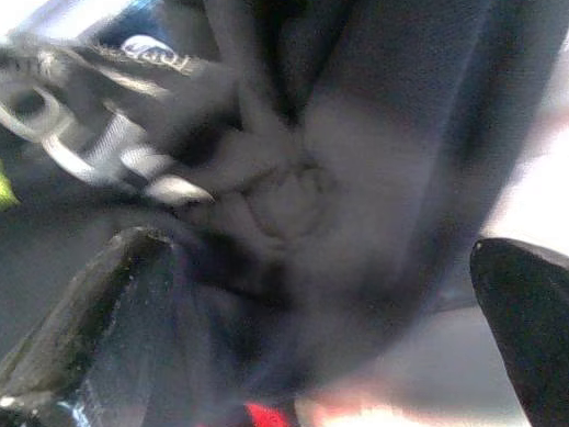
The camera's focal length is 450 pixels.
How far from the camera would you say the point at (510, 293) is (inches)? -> ~3.5 inches
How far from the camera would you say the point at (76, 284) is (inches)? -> ~2.9 inches
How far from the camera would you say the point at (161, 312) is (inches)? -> ~3.5 inches
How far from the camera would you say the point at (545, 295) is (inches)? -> ~3.1 inches
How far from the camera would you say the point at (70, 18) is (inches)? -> ~12.7 inches
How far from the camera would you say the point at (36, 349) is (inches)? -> ~2.4 inches
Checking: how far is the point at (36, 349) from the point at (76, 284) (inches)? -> ~0.6 inches
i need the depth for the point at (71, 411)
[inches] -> ~2.2 inches
